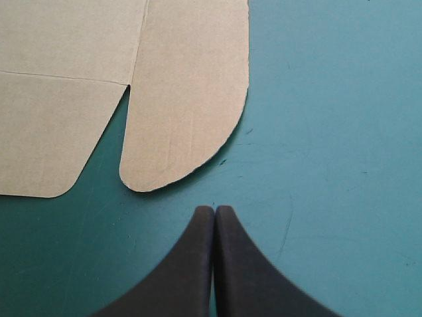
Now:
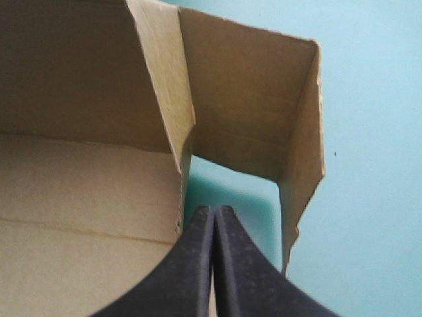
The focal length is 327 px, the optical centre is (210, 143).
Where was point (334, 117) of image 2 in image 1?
out of view
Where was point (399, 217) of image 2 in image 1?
out of view
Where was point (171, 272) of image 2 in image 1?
on the gripper
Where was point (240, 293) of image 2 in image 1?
on the gripper
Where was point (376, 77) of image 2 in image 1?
out of view
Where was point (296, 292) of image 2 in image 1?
on the gripper
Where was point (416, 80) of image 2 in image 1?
out of view
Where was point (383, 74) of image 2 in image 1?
out of view
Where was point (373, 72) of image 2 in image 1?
out of view
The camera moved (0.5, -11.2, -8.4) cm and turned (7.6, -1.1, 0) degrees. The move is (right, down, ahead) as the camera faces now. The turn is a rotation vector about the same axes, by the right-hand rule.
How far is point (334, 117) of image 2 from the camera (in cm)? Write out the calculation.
Match in image 1: out of view, so can't triangulate
Estimated depth ≈ 43.5 cm
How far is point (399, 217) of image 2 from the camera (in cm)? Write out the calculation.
Match in image 1: out of view, so can't triangulate
Estimated depth ≈ 36.4 cm
